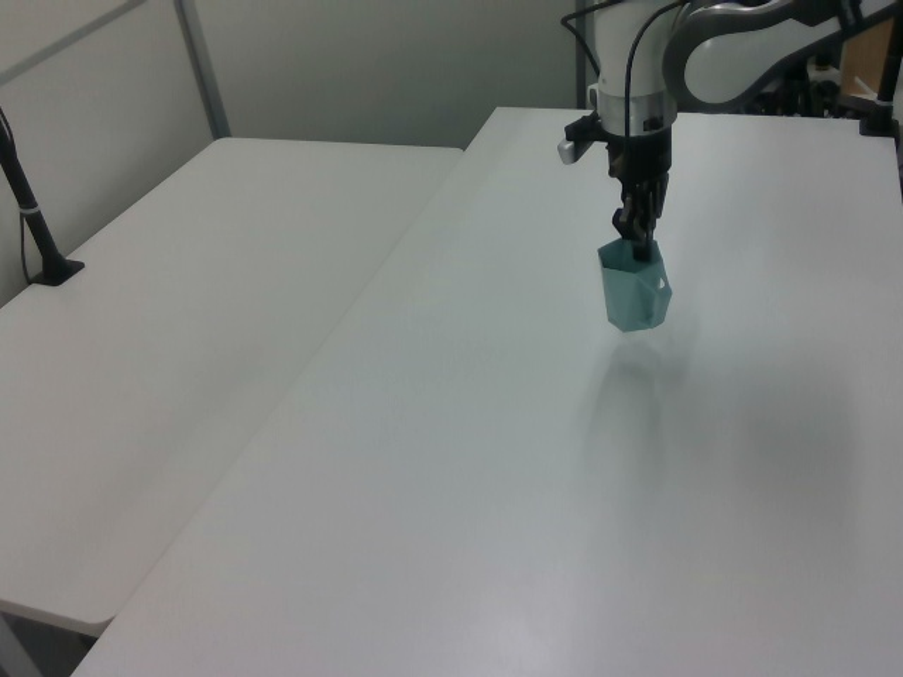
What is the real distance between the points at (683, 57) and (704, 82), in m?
0.032
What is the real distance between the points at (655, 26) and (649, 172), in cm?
17.2
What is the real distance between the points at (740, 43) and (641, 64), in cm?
13.4
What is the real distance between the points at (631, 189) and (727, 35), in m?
0.244
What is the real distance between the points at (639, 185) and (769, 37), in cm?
25.3
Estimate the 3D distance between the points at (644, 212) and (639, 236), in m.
0.034
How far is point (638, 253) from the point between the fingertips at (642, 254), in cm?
1.8
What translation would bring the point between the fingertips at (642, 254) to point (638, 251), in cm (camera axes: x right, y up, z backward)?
-0.9, 0.2, 1.6
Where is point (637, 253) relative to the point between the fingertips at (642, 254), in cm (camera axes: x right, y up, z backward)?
-1.1, 0.0, 1.5
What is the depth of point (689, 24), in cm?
84.8
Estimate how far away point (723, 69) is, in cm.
82.7
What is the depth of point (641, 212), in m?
1.063
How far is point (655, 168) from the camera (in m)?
1.013
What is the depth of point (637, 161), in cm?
100.7
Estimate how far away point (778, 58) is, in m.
0.823
